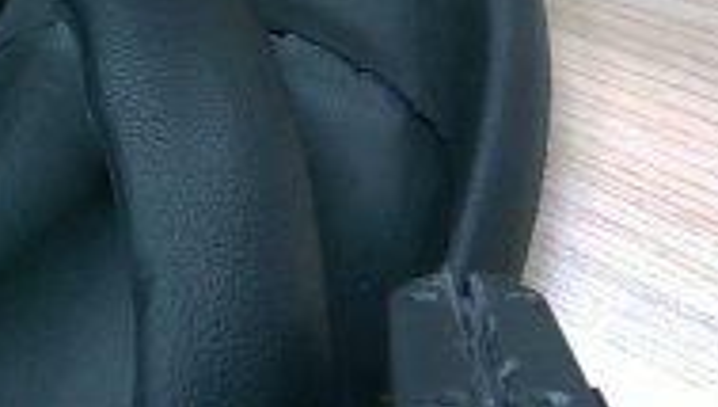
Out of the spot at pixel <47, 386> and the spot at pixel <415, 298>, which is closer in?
The spot at pixel <415, 298>.
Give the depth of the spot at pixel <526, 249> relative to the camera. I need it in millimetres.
Around 135 mm.
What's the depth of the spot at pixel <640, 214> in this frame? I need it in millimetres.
Around 142 mm.
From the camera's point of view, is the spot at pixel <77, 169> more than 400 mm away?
No.
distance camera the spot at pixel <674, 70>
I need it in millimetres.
Around 155 mm.
